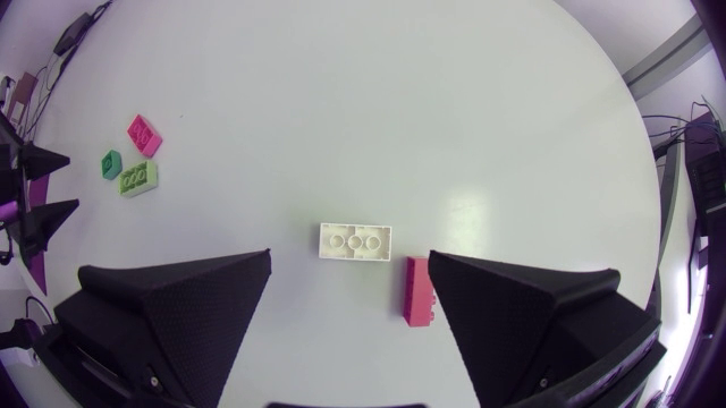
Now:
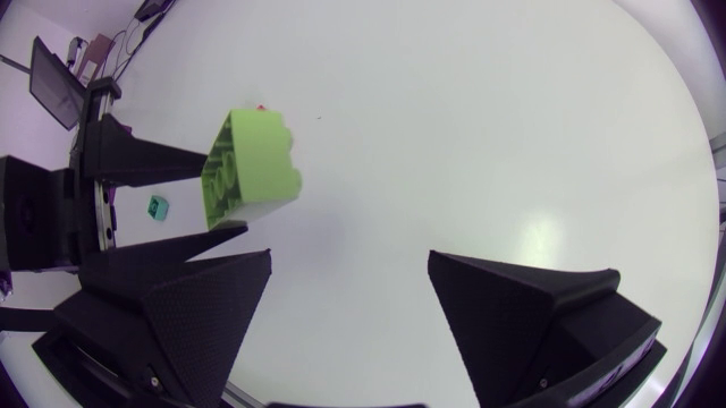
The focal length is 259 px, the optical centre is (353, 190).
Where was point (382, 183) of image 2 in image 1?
[228, 159]
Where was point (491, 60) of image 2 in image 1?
[328, 33]
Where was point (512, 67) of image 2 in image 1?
[349, 35]
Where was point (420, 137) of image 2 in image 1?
[257, 113]
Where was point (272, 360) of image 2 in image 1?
hidden
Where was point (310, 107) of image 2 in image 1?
[174, 108]
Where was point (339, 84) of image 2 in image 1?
[197, 84]
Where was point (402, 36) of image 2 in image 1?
[250, 32]
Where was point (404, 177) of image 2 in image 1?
[245, 150]
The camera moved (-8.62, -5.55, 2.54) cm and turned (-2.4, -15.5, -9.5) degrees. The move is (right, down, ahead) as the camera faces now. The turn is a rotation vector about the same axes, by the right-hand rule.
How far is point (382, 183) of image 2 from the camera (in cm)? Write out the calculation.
Match in image 1: (228, 159)
Lens distortion: too large to triangulate
Estimated depth ≈ 26.2 cm
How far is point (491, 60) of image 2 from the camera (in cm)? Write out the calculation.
Match in image 1: (328, 33)
Lens distortion: too large to triangulate
Estimated depth ≈ 24.9 cm
